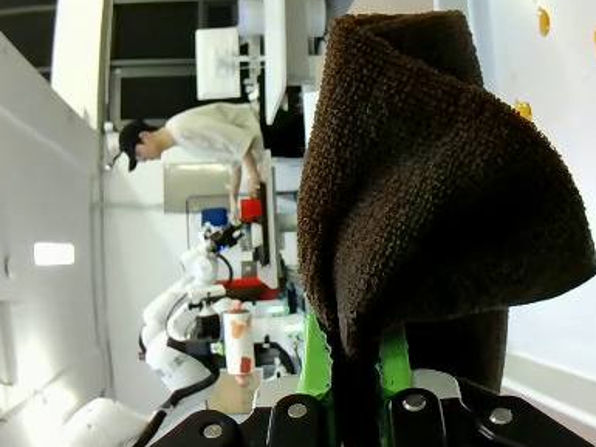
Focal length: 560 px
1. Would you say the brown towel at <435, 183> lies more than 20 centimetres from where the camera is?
no
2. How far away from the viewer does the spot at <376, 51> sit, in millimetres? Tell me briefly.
The estimated depth of the spot at <376, 51> from the camera is 113 millimetres.
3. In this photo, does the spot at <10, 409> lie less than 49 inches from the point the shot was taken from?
no
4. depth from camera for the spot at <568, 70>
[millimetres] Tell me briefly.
The estimated depth of the spot at <568, 70> from the camera is 315 millimetres.
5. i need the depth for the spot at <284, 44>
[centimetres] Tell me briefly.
Seen from the camera, the spot at <284, 44> lies at a depth of 193.1 centimetres.
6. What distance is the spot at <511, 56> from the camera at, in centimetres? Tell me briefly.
Measured from the camera, the spot at <511, 56> is 38.6 centimetres away.
